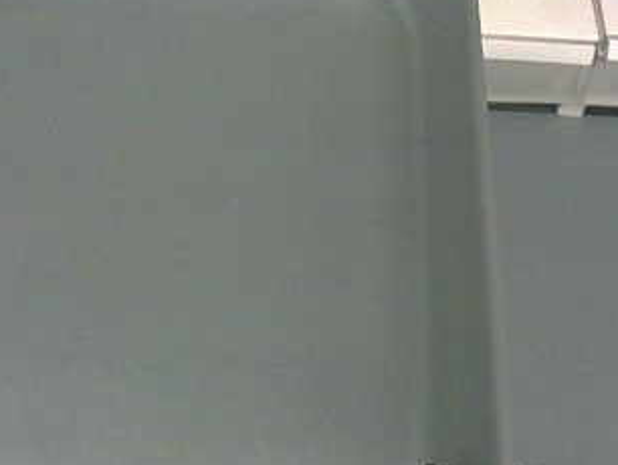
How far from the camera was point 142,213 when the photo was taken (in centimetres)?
13.6

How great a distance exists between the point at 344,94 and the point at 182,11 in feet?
0.116

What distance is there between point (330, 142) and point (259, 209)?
0.061 ft

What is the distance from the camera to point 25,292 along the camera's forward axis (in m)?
0.126

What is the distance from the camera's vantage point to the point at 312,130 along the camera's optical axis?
0.146 metres

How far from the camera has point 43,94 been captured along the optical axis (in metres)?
0.150

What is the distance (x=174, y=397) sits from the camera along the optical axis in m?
0.115

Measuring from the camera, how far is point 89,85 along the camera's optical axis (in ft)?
0.498

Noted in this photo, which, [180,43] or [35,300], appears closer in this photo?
[35,300]

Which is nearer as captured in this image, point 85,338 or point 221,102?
point 85,338

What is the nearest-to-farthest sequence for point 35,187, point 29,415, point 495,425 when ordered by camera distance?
1. point 495,425
2. point 29,415
3. point 35,187

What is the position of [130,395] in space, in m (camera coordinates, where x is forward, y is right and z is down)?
(0.115, -0.025, 0.023)

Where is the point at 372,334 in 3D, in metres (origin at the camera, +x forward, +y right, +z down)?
(0.120, 0.010, 0.015)

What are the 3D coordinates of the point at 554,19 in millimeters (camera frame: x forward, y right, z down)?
(1127, 342, -296)

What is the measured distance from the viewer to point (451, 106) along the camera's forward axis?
13.1 centimetres

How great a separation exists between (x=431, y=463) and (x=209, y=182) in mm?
65

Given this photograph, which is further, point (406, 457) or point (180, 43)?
point (180, 43)

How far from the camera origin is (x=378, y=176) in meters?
0.141

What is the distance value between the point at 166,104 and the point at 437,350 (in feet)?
0.227

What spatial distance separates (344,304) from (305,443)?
0.024m

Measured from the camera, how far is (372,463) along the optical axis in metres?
0.106

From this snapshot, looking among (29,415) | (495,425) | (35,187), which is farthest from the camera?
(35,187)

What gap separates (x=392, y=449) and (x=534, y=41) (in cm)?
108.8
